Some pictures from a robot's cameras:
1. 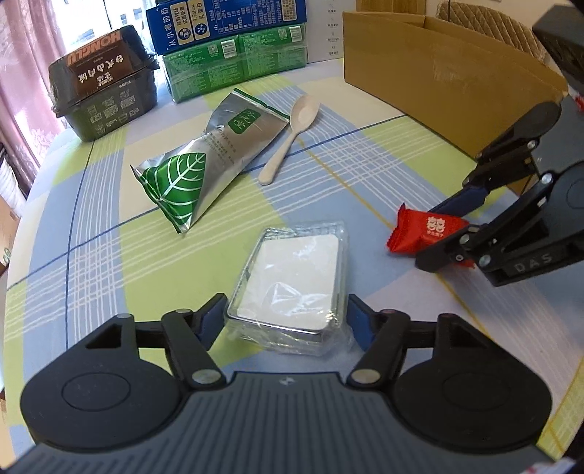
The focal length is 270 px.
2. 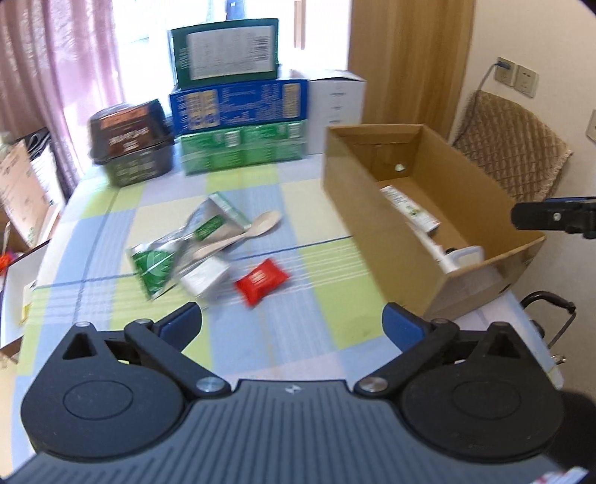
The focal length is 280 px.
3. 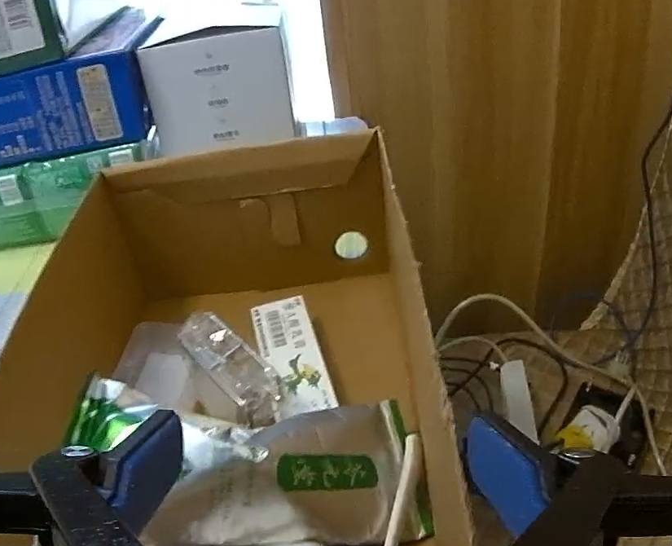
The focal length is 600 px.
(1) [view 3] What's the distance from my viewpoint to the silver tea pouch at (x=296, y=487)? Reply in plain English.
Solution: It's roughly 28.0 cm from the lens.
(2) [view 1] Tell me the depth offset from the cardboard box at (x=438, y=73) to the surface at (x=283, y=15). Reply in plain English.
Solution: The surface at (x=283, y=15) is farther by 13.3 cm.
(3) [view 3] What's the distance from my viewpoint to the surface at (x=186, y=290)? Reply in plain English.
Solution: It's roughly 49.4 cm from the lens.
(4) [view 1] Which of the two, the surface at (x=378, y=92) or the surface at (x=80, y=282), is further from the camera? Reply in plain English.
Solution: That's the surface at (x=378, y=92).
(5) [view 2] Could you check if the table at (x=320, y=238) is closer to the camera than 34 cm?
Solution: no
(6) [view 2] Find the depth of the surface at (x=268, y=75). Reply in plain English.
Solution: It's 46.0 cm away.
